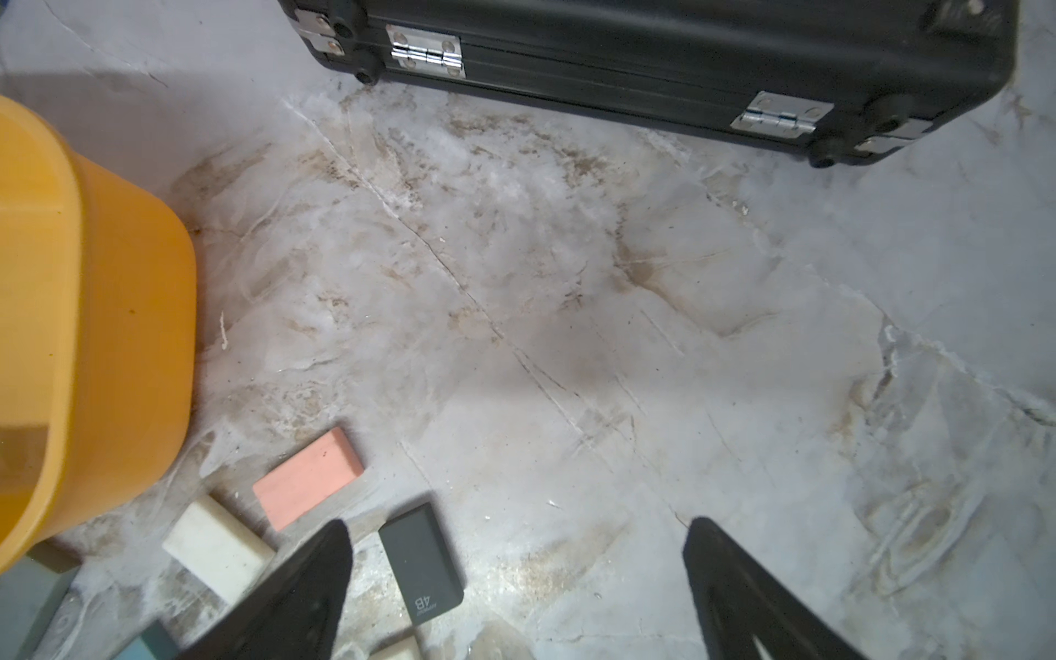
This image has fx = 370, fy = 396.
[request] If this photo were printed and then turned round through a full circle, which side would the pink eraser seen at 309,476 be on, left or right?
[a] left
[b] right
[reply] [a]
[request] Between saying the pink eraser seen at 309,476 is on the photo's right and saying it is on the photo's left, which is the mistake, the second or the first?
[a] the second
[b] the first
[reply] [b]
